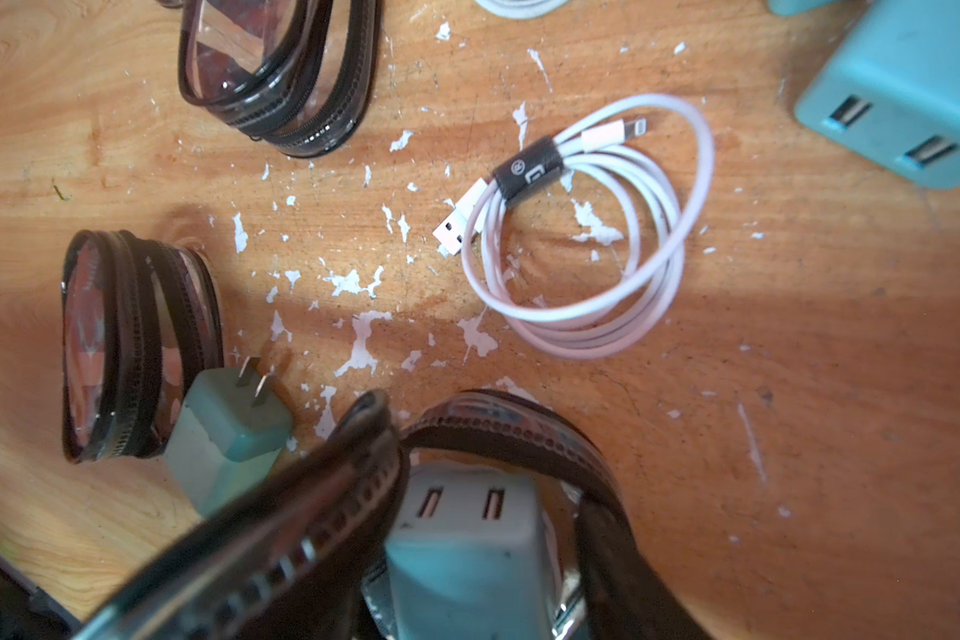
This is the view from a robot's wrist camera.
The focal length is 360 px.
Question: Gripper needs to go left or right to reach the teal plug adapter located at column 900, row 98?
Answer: right

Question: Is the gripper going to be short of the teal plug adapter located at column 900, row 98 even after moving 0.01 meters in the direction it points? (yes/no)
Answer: yes

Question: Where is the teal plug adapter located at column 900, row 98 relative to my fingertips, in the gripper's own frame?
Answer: right 0.093 meters, up 0.091 meters, forward 0.028 meters

